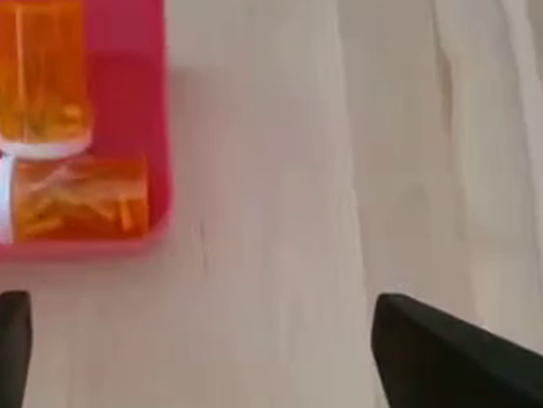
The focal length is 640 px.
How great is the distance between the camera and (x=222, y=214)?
0.997ft

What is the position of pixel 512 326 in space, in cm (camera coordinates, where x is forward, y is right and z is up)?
(30.8, 10.5, -5.5)

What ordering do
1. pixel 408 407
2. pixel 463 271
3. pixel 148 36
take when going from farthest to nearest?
pixel 463 271
pixel 148 36
pixel 408 407

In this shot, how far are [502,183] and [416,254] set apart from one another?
2.12 inches

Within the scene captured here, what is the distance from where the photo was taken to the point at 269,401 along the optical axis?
0.942 feet

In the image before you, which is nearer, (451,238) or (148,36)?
(148,36)

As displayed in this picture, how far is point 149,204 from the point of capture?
0.860 ft

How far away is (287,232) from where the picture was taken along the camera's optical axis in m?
0.306

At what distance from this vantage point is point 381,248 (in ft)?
1.015

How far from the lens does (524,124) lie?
1.088ft

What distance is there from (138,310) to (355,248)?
106 millimetres

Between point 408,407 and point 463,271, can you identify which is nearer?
point 408,407

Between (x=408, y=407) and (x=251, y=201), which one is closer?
(x=408, y=407)

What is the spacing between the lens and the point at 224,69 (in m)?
0.322

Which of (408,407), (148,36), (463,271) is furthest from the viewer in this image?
(463,271)

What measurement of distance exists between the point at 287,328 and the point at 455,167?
0.111m

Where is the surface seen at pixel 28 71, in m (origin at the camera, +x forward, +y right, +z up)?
(0.247, -0.100, 0.055)

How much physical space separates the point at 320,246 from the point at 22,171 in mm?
141

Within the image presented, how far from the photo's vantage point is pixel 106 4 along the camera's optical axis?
0.272 m

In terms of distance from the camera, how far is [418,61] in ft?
1.094

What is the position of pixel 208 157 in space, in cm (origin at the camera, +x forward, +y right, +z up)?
(31.0, -3.2, 2.3)

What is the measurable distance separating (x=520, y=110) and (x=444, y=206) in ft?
0.203

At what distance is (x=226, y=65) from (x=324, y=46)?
0.164 feet
